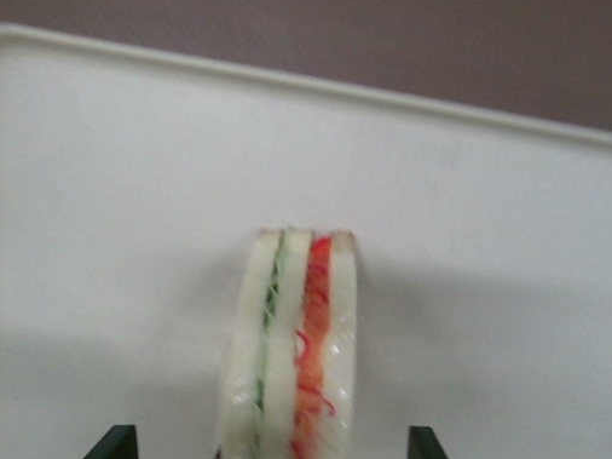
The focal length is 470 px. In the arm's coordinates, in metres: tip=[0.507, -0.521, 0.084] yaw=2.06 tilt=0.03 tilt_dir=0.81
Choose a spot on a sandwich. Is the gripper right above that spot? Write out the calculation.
Sandwich: at (292, 385)
Where the gripper would land: (277, 425)
Error right in the image ≈ 0.005 m
Error up in the image ≈ 0.014 m
Image right, in the arm's axes = (cos(yaw), sin(yaw)) = (cos(2.06), sin(2.06)) = (-0.470, 0.883)
Image up, in the arm's axes = (-sin(yaw), cos(yaw)) = (-0.883, -0.470)
Move = error right * image right + error up * image up = 0.005 * (-0.470, 0.883) + 0.014 * (-0.883, -0.470) = (-0.015, -0.002) m
Goal = tip + move = (0.507, -0.521) + (-0.015, -0.002) = (0.492, -0.523) m
Length of the move = sqrt((-0.015)^2 + (-0.002)^2) = 0.015 m
Lined up (within 0.02 m)? 0.015 < 0.02, so yes
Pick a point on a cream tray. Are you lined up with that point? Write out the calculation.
Cream tray: at (103, 230)
Where the gripper would land: (277, 425)
Error right in the image ≈ -0.086 m
Error up in the image ≈ 0.066 m
Image right, in the arm's axes = (cos(yaw), sin(yaw)) = (cos(2.06), sin(2.06)) = (-0.470, 0.883)
Image up, in the arm's axes = (-sin(yaw), cos(yaw)) = (-0.883, -0.470)
Move = error right * image right + error up * image up = -0.086 * (-0.470, 0.883) + 0.066 * (-0.883, -0.470) = (-0.018, -0.107) m
Goal = tip + move = (0.507, -0.521) + (-0.018, -0.107) = (0.489, -0.628) m
Length of the move = sqrt((-0.018)^2 + (-0.107)^2) = 0.109 m
Lined up (within 0.02 m)? 0.109 >= 0.02, so no
